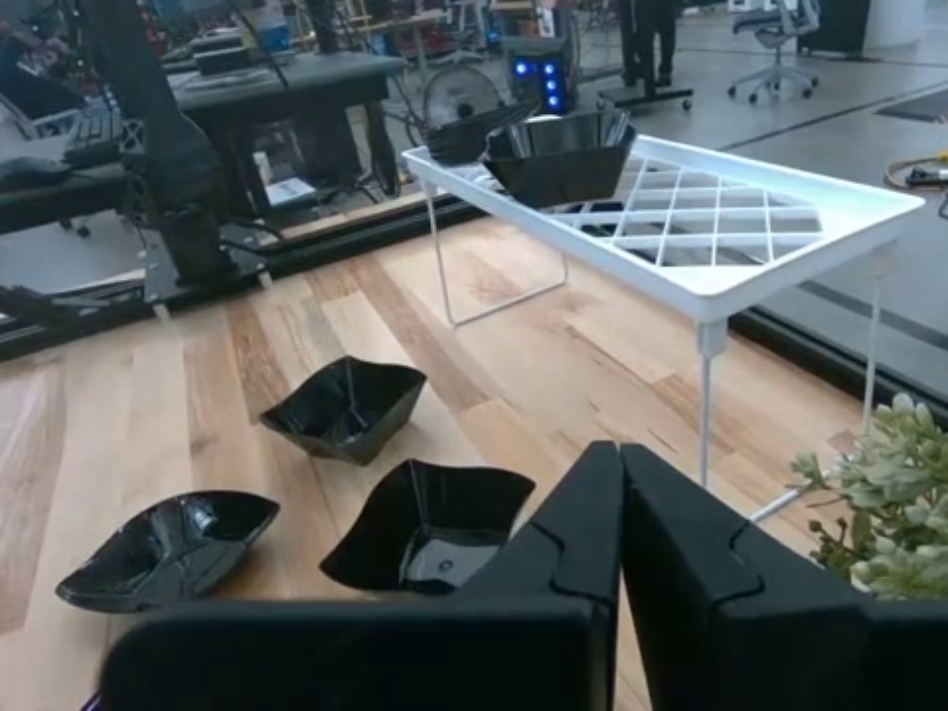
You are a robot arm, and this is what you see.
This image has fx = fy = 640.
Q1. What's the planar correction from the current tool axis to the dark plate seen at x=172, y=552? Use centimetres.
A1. left: 22.4 centimetres, then down: 16.9 centimetres

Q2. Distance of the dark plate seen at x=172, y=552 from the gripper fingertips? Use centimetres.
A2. 34.1 centimetres

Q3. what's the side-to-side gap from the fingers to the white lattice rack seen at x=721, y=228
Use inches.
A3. right: 2.8 inches

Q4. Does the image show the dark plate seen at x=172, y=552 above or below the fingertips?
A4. below

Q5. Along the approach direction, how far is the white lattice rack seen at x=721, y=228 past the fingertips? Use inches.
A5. 8.8 inches

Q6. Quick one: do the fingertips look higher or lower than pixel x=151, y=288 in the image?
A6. lower

